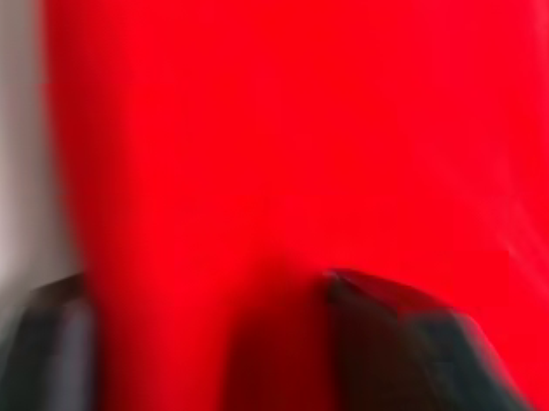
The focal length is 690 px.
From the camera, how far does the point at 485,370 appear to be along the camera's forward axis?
6.8cm

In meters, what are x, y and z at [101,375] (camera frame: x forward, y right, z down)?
(0.072, -0.019, 0.019)

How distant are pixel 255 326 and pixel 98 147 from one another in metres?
0.030

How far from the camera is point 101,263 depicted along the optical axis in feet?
0.256

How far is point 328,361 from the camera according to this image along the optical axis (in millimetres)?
89

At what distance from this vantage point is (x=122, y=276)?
0.078 m

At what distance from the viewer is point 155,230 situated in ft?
0.272

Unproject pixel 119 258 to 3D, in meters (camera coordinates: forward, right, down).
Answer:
(0.079, -0.018, 0.006)

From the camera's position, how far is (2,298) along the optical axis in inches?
3.14

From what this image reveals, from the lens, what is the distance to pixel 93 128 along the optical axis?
8.5 centimetres

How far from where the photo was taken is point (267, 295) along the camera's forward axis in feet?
0.297

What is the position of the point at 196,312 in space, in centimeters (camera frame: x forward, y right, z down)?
(8.1, -0.9, 1.3)

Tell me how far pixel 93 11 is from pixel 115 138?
0.058 feet

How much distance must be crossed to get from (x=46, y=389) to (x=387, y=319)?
0.121 ft

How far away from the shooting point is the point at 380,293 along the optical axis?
0.080 m
